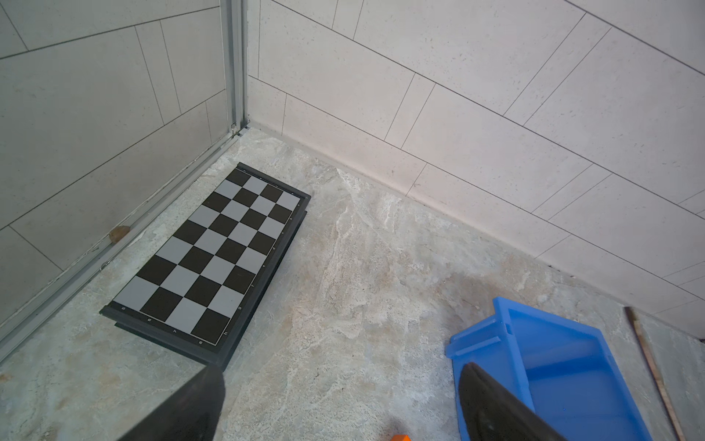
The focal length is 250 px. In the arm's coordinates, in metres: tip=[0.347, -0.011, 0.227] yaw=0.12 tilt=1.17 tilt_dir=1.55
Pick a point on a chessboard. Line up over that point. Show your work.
Chessboard: pixel (213, 260)
Spot straight below the gripper: (284, 412)
Error right in the picture: about -0.104 m
Error up in the picture: about 0.131 m
Picture right, in the arm's axes = (cos(yaw), sin(yaw)) = (cos(0.12), sin(0.12)) = (0.993, 0.120)
Picture up, in the arm's axes = (-sin(yaw), cos(yaw)) = (-0.120, 0.993)
Move = error right * picture right + error up * picture up = -0.104 * (0.993, 0.120) + 0.131 * (-0.120, 0.993) = (-0.119, 0.118) m
Target = tip + move = (0.347, -0.011) + (-0.119, 0.118) = (0.228, 0.107) m
Length of the move = sqrt((-0.119)^2 + 0.118^2) = 0.168 m
Lined up to begin with (within 0.02 m)? 0.168 >= 0.02, so no
